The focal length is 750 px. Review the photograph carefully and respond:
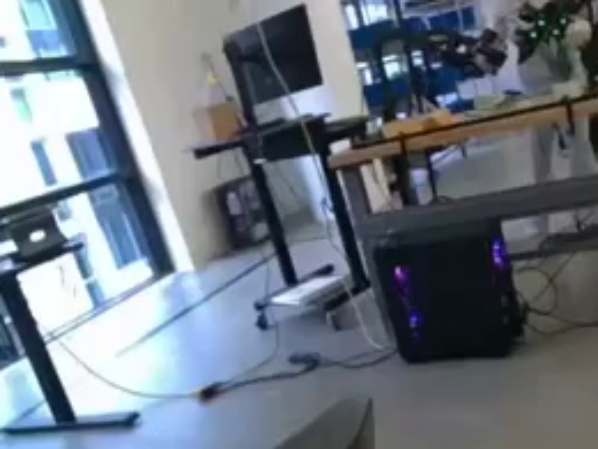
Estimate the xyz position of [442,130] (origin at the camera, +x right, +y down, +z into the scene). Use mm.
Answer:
(522, -339, 2690)

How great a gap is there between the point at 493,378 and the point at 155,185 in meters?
3.462

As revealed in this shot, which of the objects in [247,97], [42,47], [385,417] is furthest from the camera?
[42,47]

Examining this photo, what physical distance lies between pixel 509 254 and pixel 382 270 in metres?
0.498

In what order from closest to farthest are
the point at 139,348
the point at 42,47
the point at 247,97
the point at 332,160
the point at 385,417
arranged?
the point at 385,417, the point at 332,160, the point at 247,97, the point at 139,348, the point at 42,47

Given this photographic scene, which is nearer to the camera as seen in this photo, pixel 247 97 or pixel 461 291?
pixel 461 291

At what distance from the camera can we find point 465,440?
217.7cm

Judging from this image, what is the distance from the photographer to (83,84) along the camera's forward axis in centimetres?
543.7

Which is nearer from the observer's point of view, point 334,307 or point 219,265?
point 334,307

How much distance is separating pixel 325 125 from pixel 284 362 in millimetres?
1093

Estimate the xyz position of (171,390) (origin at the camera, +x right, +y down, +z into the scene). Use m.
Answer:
(-0.546, 0.731, 3.380)

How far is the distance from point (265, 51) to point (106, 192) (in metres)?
2.257

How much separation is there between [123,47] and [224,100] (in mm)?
1721

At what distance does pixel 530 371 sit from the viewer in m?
2.466

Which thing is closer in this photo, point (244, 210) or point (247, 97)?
point (247, 97)

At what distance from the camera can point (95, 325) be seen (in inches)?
194.34

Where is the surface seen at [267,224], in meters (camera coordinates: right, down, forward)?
(-0.149, 0.006, 4.171)

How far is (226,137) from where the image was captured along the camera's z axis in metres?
3.749

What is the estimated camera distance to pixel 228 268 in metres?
5.420

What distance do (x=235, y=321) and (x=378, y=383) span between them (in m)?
1.488

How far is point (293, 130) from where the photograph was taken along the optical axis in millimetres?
3528

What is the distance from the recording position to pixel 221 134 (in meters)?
3.764

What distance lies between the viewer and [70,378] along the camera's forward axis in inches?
158.53
